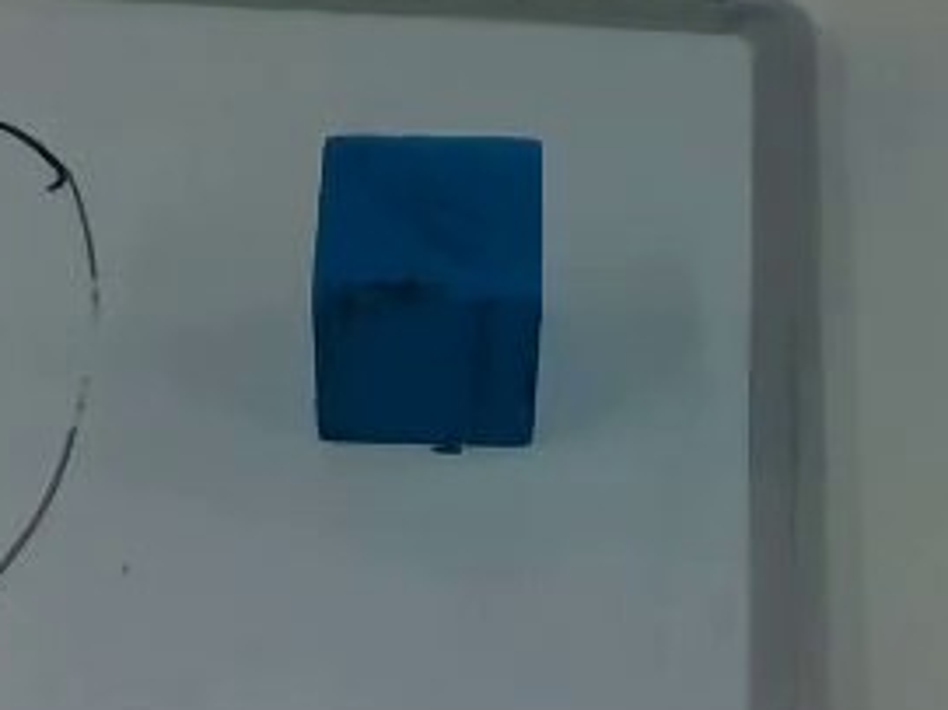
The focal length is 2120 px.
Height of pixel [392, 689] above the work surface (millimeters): 0
